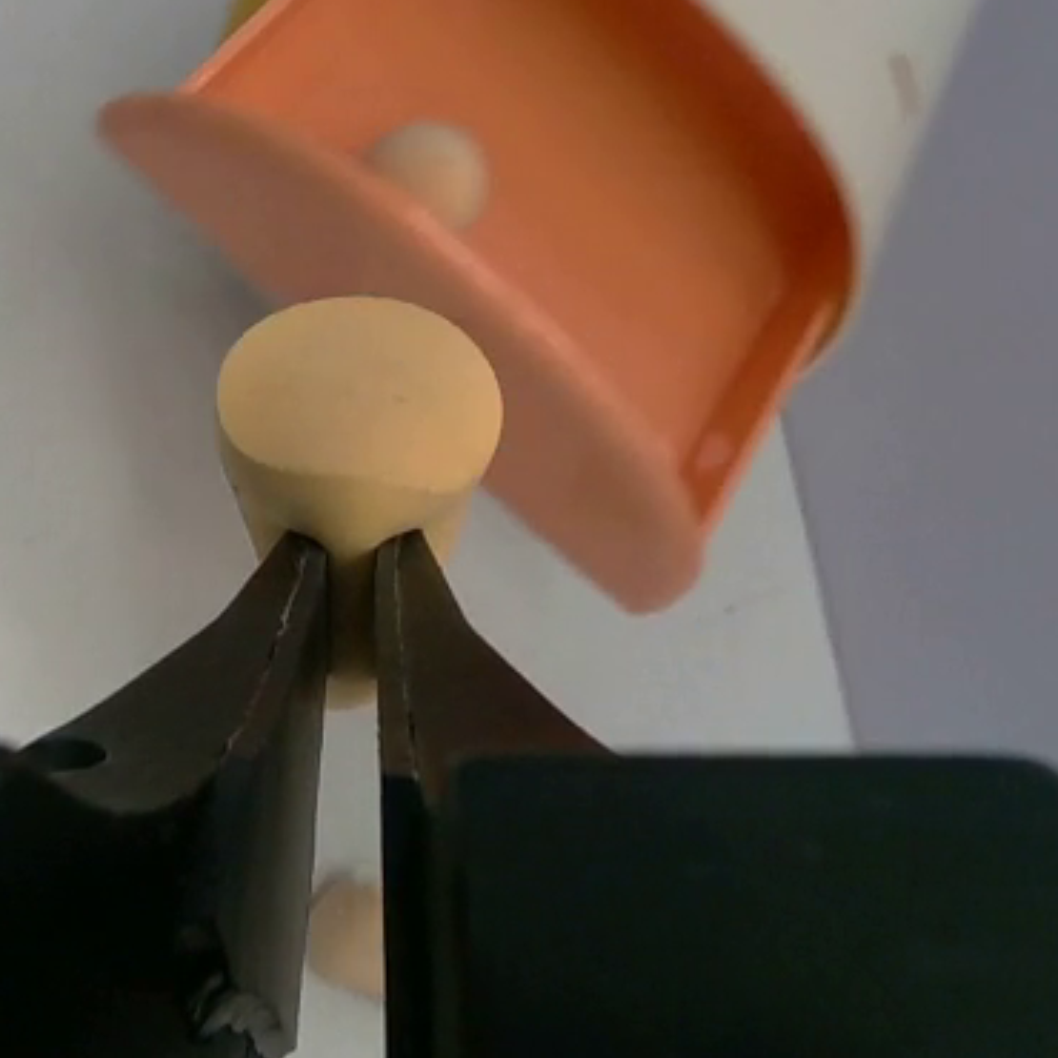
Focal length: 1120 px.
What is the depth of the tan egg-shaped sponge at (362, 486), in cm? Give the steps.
Physical size ≈ 3.4 cm
Edge pixels: (257, 537), (502, 421)
Size in pixels = sqrt((502 - 257)^2 + (537 - 421)^2) = 271 px
Depth = focal length * physical size / size in pixels = 1120 * 3.4 / 271 = 14.1 cm
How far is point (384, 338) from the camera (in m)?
0.15
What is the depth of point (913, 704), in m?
0.57
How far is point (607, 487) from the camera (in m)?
0.29
